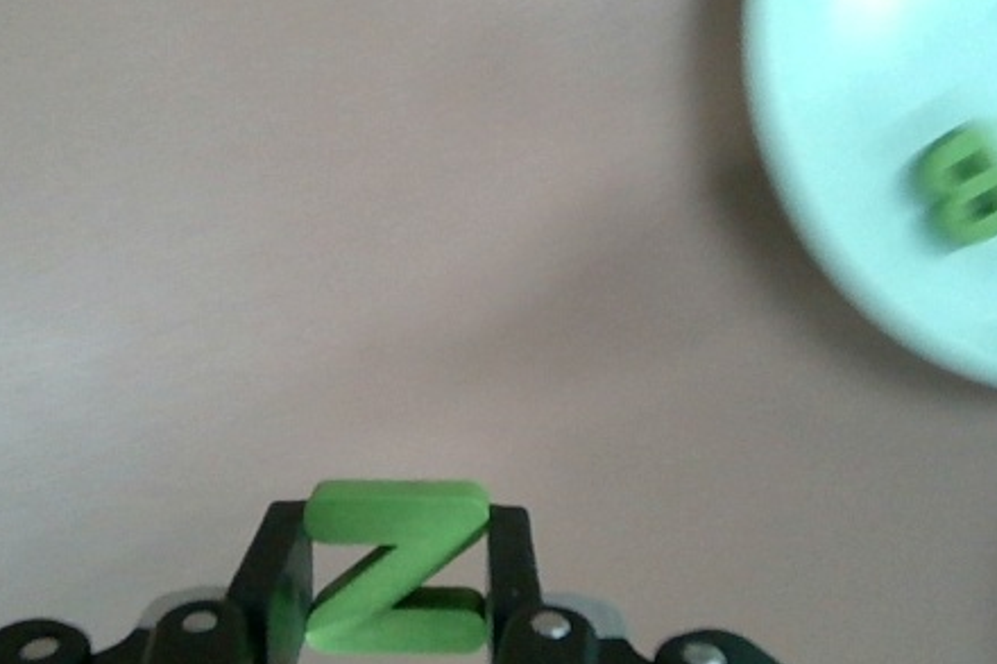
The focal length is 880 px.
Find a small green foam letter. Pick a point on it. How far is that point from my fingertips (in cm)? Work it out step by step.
Where the fingertips would meet: pixel (396, 579), depth ~ 16.4 cm
Small green foam letter: pixel (381, 610), depth ~ 14.9 cm
Forward = object depth - fingertip depth = 14.9 - 16.4 = -1.5 cm
Right of the fingertips ~ -0.1 cm
Down from the fingertips ~ -0.1 cm
Straight-line distance = sqrt(forward**2 + right**2 + down**2) = sqrt((-1.5)**2 + (-0.1)**2 + (-0.1)**2) = 1.5 cm
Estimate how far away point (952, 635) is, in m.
0.267
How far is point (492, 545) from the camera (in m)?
0.146
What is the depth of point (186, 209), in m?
0.251
